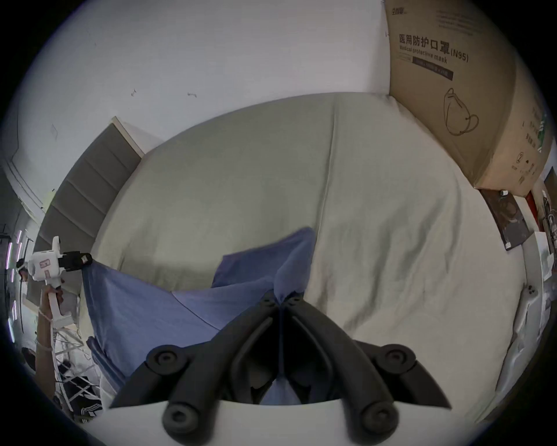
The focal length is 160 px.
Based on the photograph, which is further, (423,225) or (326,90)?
(326,90)

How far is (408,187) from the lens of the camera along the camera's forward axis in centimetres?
23.5

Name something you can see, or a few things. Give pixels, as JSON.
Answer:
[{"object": "large cardboard box", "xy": [470, 90]}]

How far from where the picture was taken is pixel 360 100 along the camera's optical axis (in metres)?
0.458

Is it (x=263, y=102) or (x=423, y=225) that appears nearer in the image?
(x=423, y=225)

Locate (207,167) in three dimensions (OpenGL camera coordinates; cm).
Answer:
(-19.6, 15.6, -41.2)

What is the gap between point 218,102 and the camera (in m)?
0.618

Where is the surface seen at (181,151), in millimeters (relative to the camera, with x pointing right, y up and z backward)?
(-396, 294, -556)

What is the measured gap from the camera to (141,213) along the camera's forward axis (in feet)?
1.344

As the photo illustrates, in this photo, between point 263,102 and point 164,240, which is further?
point 263,102

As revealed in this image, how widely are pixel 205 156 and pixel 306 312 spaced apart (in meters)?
0.514

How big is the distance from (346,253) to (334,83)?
2.407ft

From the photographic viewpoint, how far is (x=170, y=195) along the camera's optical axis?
0.397 meters

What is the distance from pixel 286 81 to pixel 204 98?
39.5 cm

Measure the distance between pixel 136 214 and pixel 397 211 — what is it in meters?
0.697

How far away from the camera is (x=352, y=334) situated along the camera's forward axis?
15.7cm

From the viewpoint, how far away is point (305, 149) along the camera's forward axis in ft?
1.128

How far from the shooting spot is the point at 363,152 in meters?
0.303
